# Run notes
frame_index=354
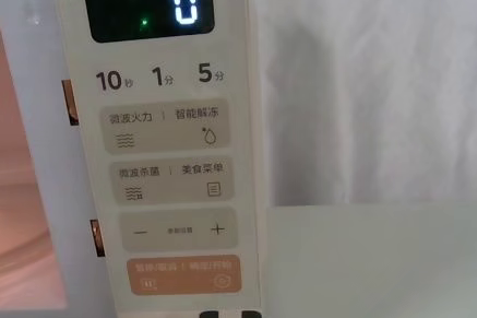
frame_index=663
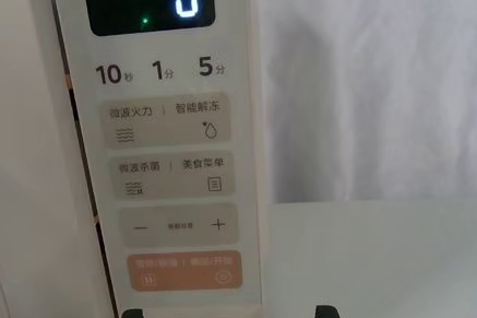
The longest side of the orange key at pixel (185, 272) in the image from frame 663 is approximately 6 centimeters.
